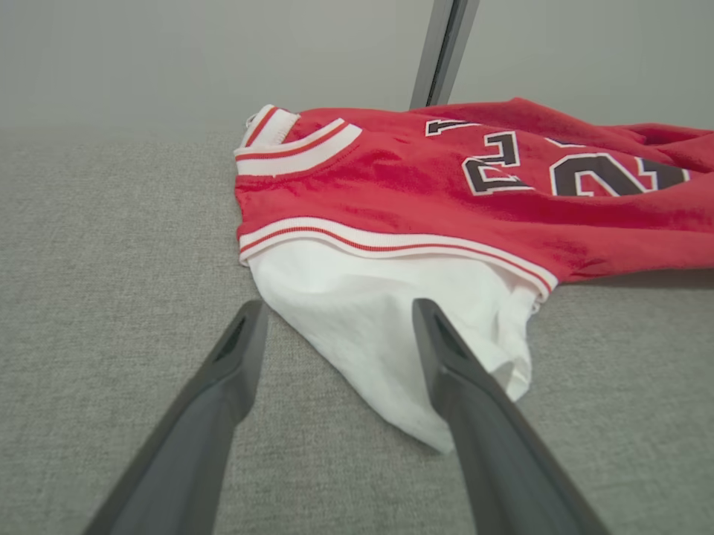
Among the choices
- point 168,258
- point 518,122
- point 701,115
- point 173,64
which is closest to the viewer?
point 168,258

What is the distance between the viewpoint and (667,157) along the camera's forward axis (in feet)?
0.811

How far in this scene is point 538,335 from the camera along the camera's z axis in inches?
6.45

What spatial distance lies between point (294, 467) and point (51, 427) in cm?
8.2

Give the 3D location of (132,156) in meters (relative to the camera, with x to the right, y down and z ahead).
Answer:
(-0.152, -0.075, 0.245)

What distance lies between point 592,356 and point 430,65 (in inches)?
22.60

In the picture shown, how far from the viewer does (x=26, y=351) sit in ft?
0.431

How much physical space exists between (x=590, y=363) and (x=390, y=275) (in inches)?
3.71

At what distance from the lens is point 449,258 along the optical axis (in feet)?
0.591

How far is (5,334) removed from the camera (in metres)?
0.136

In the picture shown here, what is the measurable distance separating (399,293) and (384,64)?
0.551 metres

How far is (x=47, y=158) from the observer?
237 millimetres

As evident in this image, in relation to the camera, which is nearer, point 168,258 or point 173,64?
point 168,258

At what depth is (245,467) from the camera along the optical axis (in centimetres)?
11.2

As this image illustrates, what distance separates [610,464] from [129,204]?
0.832 ft

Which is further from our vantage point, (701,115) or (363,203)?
(701,115)

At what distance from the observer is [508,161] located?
244mm

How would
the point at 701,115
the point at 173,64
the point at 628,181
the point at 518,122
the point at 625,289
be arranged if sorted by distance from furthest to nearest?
the point at 701,115 → the point at 173,64 → the point at 518,122 → the point at 628,181 → the point at 625,289

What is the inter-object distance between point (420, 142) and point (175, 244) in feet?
0.562

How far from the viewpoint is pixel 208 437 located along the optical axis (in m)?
0.062

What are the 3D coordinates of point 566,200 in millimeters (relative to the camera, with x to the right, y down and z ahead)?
(113, -36, 199)

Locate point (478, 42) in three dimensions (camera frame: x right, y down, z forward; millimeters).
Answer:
(190, -352, 584)

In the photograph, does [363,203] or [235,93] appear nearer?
[363,203]
